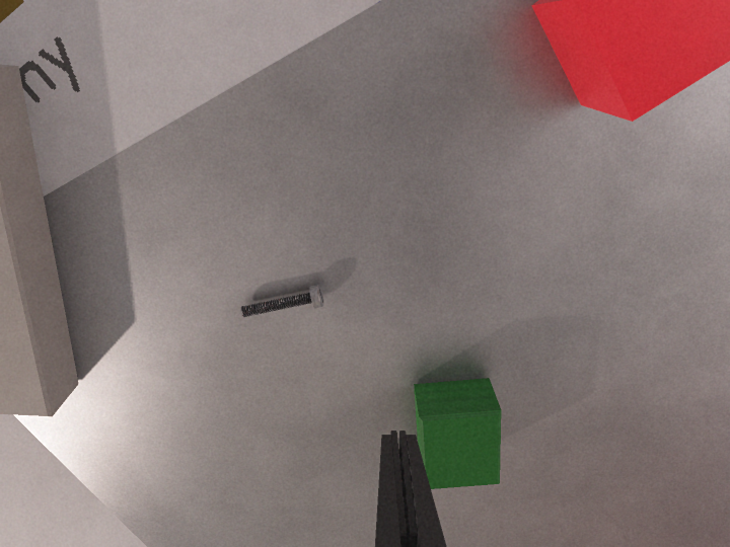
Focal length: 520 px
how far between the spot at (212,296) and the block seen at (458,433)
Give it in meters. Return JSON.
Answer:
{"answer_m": 0.095}
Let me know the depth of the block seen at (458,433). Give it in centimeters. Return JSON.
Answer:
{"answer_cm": 17.5}
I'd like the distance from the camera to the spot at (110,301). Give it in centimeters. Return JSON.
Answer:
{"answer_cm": 17.6}
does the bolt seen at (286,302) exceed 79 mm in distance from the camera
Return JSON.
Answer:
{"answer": true}
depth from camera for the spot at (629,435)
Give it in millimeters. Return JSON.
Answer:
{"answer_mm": 202}
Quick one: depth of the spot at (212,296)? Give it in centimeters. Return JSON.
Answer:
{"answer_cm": 17.5}
